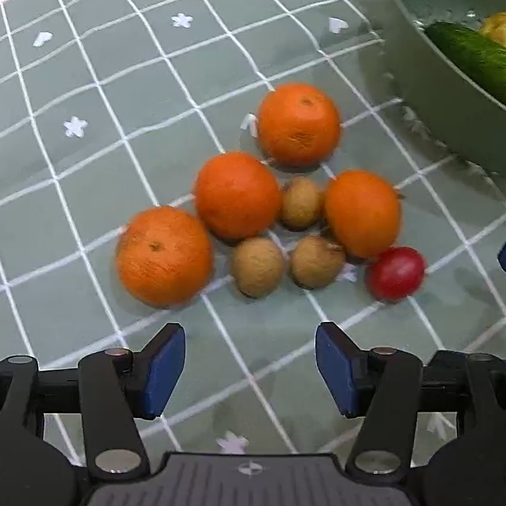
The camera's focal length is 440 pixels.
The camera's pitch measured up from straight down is 18 degrees.
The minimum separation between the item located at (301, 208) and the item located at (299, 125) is 11 mm.
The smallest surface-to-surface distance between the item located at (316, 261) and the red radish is 14 mm.
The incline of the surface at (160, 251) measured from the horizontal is 8 degrees.
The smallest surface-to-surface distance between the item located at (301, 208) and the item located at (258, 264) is 15 mm.
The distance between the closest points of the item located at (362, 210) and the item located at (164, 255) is 55 mm.
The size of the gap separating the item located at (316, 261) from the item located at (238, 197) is 16 mm.
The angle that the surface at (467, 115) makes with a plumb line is 13 degrees.
